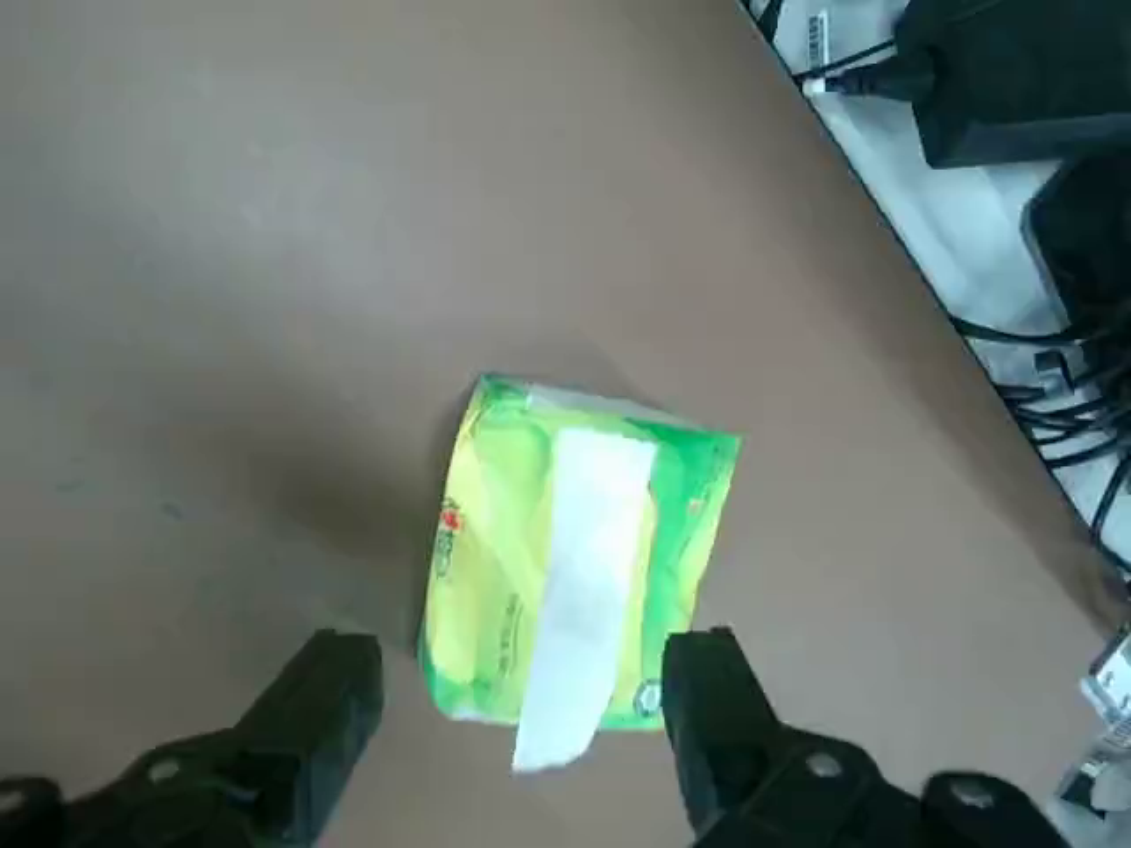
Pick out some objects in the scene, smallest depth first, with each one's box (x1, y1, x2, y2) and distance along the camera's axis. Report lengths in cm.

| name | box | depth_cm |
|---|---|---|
| green tissue packet | [419, 376, 740, 730] | 25.6 |
| black power adapter | [824, 0, 1131, 168] | 30.4 |

